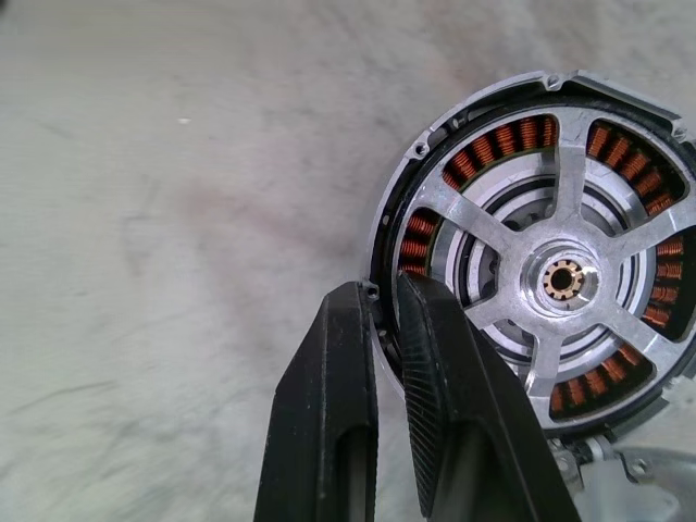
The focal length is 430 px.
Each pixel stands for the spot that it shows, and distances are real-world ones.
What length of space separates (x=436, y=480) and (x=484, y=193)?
0.252 ft

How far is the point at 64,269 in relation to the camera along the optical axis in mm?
133

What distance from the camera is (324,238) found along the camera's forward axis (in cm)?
14.5

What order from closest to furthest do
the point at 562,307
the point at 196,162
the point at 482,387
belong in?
the point at 482,387, the point at 562,307, the point at 196,162

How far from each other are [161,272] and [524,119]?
0.117 m

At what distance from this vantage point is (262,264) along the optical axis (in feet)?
0.467

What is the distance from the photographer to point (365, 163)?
0.152 meters

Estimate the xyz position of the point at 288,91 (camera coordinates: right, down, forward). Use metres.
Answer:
(-0.020, -0.061, 0.153)

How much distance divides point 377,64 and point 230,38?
0.178 feet

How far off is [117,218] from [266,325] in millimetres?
60

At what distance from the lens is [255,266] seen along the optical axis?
14.2cm

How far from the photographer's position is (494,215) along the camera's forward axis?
115 mm

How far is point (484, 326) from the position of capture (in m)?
0.111

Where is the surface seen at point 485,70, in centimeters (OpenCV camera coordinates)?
(5.5, -7.3, 16.4)

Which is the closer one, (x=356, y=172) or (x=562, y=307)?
(x=562, y=307)

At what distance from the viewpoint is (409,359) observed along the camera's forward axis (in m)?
0.079
